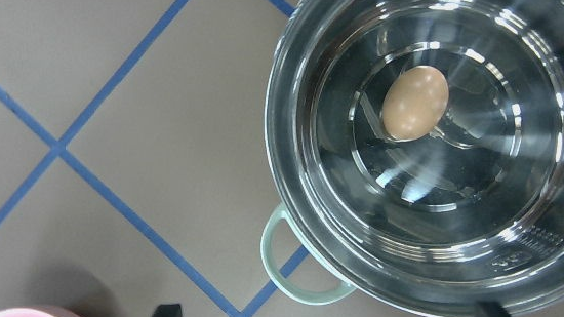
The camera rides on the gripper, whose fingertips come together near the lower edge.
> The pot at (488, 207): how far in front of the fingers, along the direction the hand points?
20.3 centimetres
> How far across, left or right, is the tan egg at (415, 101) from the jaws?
8.0 centimetres right
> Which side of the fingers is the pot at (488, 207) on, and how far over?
14.1 centimetres right
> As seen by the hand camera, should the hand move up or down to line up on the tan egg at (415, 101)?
up
